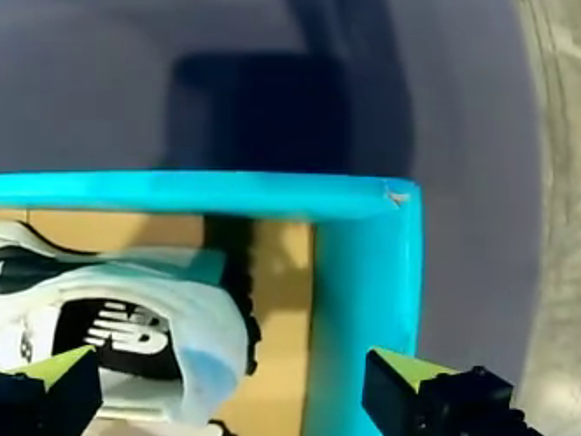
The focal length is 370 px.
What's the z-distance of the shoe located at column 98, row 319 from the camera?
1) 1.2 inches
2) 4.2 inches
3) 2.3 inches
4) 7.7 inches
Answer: 4
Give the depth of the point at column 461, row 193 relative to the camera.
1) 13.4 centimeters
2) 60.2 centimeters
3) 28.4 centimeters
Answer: 3
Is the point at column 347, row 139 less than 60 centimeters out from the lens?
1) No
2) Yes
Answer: 2
